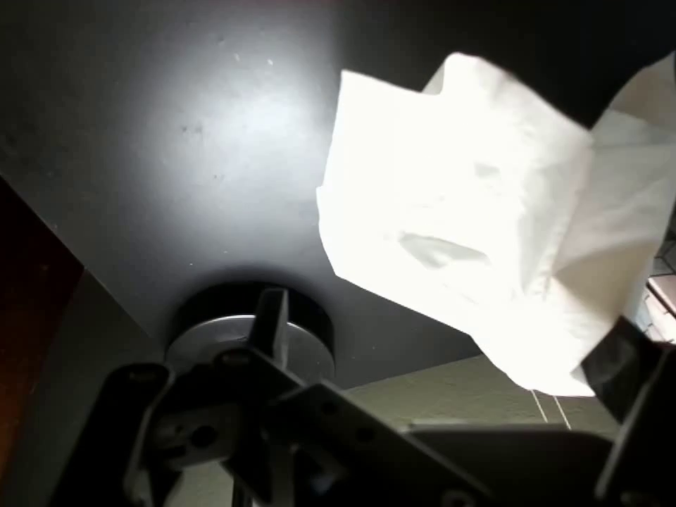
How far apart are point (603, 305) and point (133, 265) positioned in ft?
0.906

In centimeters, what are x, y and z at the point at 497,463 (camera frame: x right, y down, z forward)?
(2.7, 3.6, 8.8)

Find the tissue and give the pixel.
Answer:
(469, 183)

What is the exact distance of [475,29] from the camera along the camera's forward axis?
0.816 ft

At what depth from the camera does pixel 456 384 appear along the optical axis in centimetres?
44.9

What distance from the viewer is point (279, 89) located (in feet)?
0.853

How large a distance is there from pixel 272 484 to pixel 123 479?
0.097ft

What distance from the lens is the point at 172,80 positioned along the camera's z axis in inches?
9.99

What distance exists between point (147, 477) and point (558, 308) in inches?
4.63

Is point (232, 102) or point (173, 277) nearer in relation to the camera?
point (232, 102)

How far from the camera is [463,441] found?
9.3 cm

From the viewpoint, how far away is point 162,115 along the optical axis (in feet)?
0.870

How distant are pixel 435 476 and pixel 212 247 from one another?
268 mm

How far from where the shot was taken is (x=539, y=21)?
249mm

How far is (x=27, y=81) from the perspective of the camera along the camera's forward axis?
249mm

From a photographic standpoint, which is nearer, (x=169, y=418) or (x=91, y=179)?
(x=169, y=418)

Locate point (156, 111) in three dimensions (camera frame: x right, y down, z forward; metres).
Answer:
(-0.093, -0.073, 0.263)

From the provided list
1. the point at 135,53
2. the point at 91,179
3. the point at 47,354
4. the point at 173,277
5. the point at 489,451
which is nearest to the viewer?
the point at 489,451
